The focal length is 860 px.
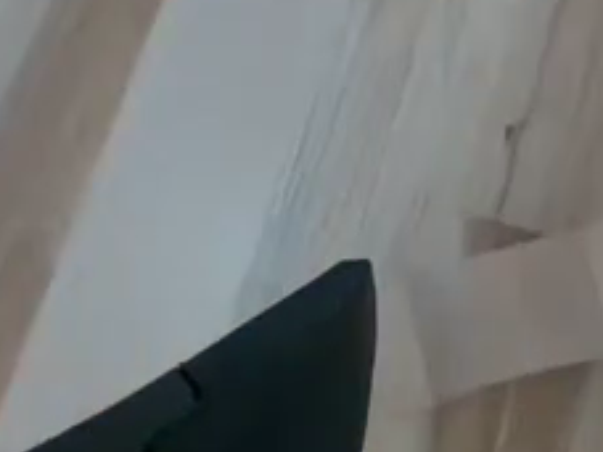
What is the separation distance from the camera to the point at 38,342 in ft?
0.73

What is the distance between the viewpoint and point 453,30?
8.67 inches

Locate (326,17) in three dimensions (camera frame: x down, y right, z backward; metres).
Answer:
(-0.055, 0.007, -0.224)

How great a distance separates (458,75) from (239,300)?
0.08 m

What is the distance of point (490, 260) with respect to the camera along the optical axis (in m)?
0.21

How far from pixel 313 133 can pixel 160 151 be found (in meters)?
0.04

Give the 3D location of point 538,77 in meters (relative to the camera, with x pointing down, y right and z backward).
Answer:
(-0.039, 0.062, -0.216)

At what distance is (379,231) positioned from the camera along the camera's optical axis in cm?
21.6

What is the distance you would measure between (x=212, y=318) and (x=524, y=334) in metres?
0.07

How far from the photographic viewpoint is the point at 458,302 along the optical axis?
210 mm

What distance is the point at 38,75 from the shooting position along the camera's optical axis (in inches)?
9.07

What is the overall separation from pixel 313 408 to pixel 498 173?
0.14 metres

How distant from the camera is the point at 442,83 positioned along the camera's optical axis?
0.718 feet

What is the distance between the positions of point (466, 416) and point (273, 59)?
0.334 feet

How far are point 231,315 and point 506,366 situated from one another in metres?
0.07

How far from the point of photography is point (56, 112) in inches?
8.99

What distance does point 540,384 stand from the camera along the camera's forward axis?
0.683ft

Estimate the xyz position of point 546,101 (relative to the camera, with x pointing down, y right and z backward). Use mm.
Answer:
(-32, 64, -215)
